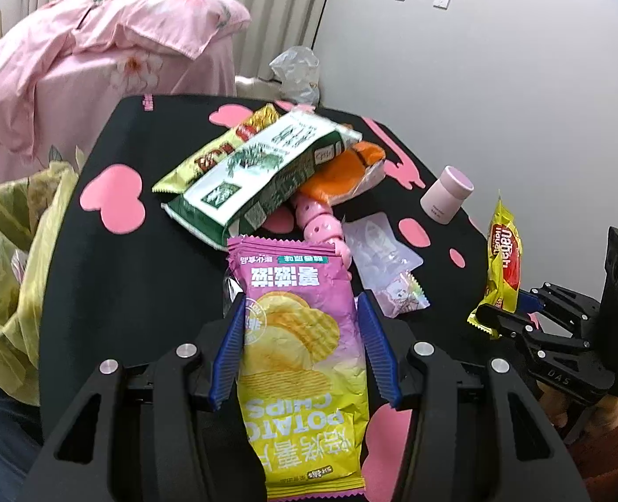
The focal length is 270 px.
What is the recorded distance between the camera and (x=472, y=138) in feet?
2.243

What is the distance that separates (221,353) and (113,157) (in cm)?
25.7

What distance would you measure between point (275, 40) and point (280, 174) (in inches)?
83.95

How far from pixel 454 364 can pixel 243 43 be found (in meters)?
2.270

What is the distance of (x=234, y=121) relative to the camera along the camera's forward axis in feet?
1.084

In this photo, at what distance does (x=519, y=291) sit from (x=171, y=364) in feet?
0.835

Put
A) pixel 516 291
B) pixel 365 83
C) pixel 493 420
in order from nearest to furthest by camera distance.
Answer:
1. pixel 493 420
2. pixel 516 291
3. pixel 365 83

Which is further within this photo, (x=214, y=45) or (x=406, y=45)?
(x=406, y=45)

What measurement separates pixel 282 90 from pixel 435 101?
1.175 metres

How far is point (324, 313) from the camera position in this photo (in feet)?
0.369

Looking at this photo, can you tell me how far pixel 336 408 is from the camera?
0.101 meters

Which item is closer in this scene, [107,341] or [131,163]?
[107,341]

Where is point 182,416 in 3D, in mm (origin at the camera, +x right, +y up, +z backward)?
(-30, -40, -51)

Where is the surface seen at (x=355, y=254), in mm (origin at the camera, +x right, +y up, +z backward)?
(40, -4, -231)

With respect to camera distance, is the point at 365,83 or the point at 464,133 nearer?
the point at 464,133

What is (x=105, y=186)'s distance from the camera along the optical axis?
7.35 inches

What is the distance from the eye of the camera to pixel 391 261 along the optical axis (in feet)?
0.803

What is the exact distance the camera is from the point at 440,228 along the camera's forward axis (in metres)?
0.331

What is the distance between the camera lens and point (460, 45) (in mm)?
602

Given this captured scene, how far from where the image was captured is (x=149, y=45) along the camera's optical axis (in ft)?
0.925

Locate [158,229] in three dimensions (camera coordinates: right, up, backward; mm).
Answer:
(-117, 15, -188)

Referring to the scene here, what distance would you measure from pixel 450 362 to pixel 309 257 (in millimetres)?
77

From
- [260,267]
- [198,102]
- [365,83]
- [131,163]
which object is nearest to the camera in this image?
[260,267]
